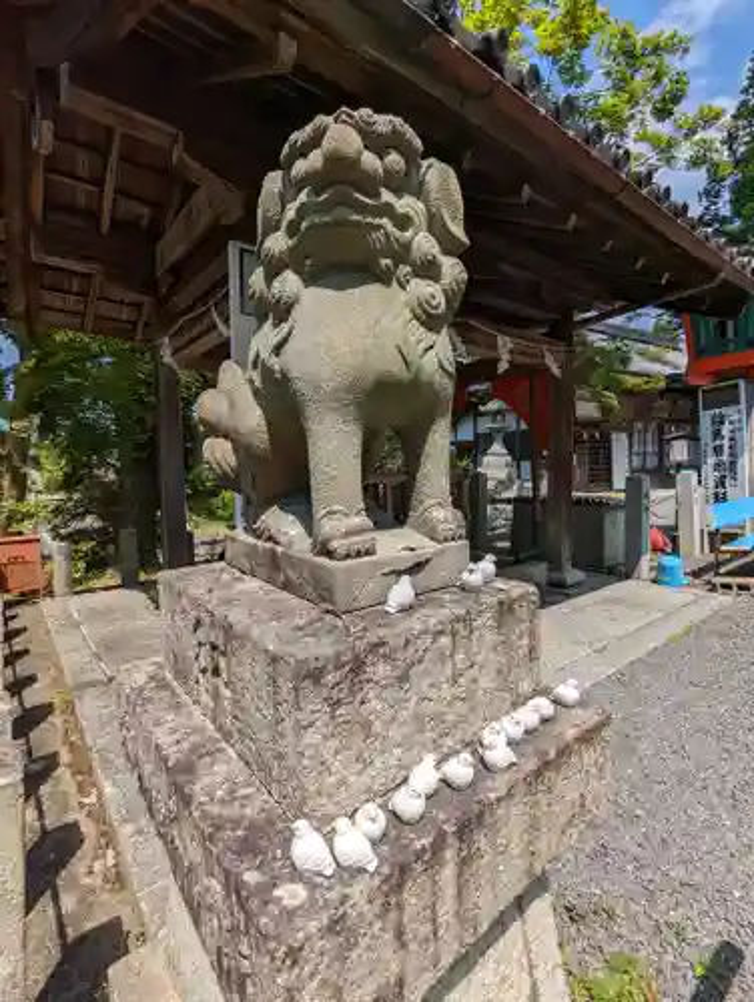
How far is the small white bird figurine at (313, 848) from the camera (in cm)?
95.3
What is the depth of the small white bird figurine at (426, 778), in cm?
114.3
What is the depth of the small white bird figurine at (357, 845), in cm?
97.4
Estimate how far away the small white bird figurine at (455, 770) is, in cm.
118.6
